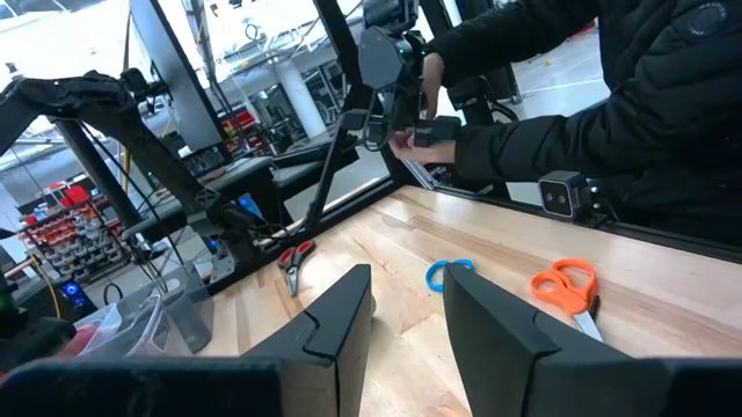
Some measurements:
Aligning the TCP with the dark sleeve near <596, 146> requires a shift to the right.
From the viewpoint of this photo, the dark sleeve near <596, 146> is 39 centimeters away.
